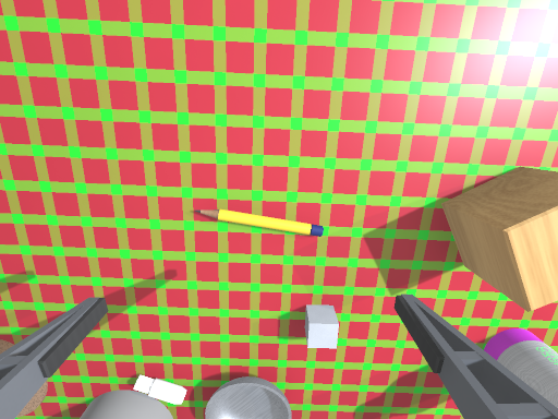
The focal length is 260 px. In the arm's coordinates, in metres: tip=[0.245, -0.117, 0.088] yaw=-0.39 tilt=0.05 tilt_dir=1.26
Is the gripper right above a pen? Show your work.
Pen: pixel (264, 222)
Going straight down, the gripper lands at: (266, 208)
Error right in the picture ≈ -0.002 m
Error up in the picture ≈ -0.009 m
Picture right, in the arm's axes = (cos(yaw), sin(yaw)) = (cos(-0.39), sin(-0.39)) = (0.925, -0.380)
Picture up, in the arm's axes = (-sin(yaw), cos(yaw)) = (0.380, 0.925)
Move = error right × picture right + error up × picture up = -0.002 × (0.925, -0.380) + (-0.009) × (0.380, 0.925) = (-0.005, -0.008) m
Target = tip + move = (0.245, -0.117) + (-0.005, -0.008) = (0.240, -0.125) m
Length of the move = √((-0.005)² + (-0.008)²) = 0.009 m
Lined up (within 0.02 m)? 0.009 < 0.02, so yes
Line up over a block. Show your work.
Block: pixel (320, 326)
Going straight down, the gripper lands at: (266, 208)
Error right in the picture ≈ 0.044 m
Error up in the picture ≈ -0.094 m
Picture right, in the arm's axes = (cos(yaw), sin(yaw)) = (cos(-0.39), sin(-0.39)) = (0.925, -0.380)
Picture up, in the arm's axes = (-sin(yaw), cos(yaw)) = (0.380, 0.925)
Move = error right × picture right + error up × picture up = 0.044 × (0.925, -0.380) + (-0.094) × (0.380, 0.925) = (0.005, -0.104) m
Target = tip + move = (0.245, -0.117) + (0.005, -0.104) = (0.250, -0.221) m
Length of the move = √(0.005² + (-0.104)²) = 0.104 m
Already lined up (within 0.02 m)? 0.104 ≥ 0.02, so no
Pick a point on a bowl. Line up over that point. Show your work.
Bowl: pixel (247, 400)
Going straight down, the gripper lands at: (266, 208)
Error right in the picture ≈ -0.022 m
Error up in the picture ≈ -0.201 m
Picture right, in the arm's axes = (cos(yaw), sin(yaw)) = (cos(-0.39), sin(-0.39)) = (0.925, -0.380)
Picture up, in the arm's axes = (-sin(yaw), cos(yaw)) = (0.380, 0.925)
Move = error right × picture right + error up × picture up = -0.022 × (0.925, -0.380) + (-0.201) × (0.380, 0.925) = (-0.097, -0.178) m
Target = tip + move = (0.245, -0.117) + (-0.097, -0.178) = (0.148, -0.295) m
Length of the move = √((-0.097)² + (-0.178)²) = 0.203 m
Already lined up (within 0.02 m)? 0.203 ≥ 0.02, so no
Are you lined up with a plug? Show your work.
Plug: pixel (160, 390)
Going straight down, the gripper lands at: (266, 208)
Error right in the picture ≈ -0.104 m
Error up in the picture ≈ -0.177 m
Picture right, in the arm's axes = (cos(yaw), sin(yaw)) = (cos(-0.39), sin(-0.39)) = (0.925, -0.380)
Picture up, in the arm's axes = (-sin(yaw), cos(yaw)) = (0.380, 0.925)
Move = error right × picture right + error up × picture up = -0.104 × (0.925, -0.380) + (-0.177) × (0.380, 0.925) = (-0.163, -0.124) m
Target = tip + move = (0.245, -0.117) + (-0.163, -0.124) = (0.082, -0.241) m
Length of the move = √((-0.163)² + (-0.124)²) = 0.205 m
Lined up (within 0.02 m)? 0.205 ≥ 0.02, so no
